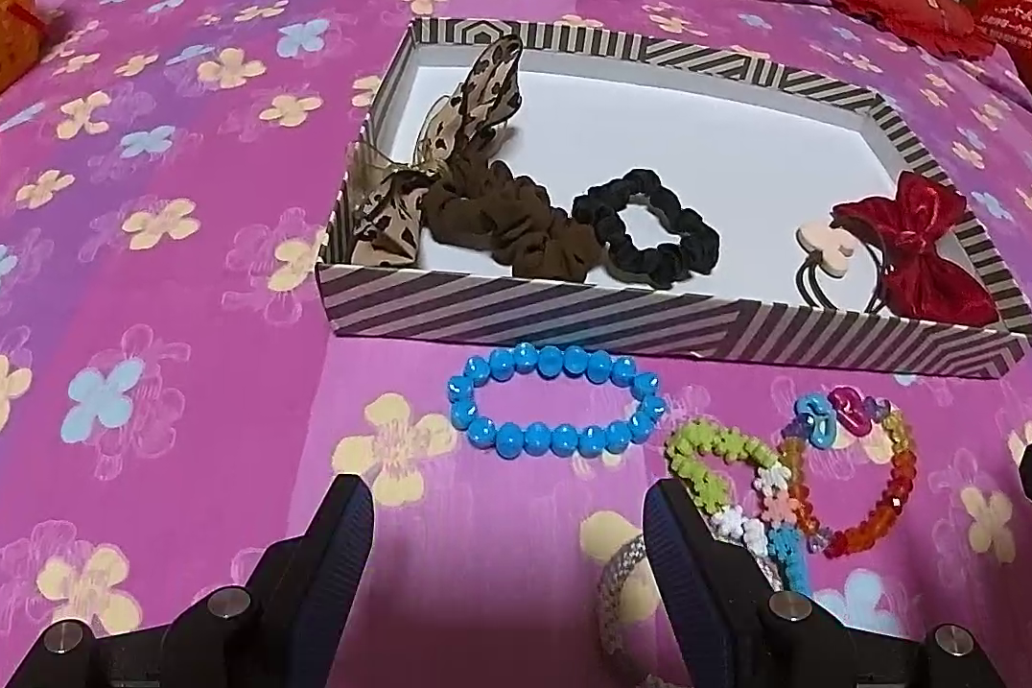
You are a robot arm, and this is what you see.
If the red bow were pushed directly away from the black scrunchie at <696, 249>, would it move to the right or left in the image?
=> Right
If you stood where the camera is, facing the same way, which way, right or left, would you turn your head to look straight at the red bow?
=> Right
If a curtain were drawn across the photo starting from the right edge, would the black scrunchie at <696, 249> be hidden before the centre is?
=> Yes
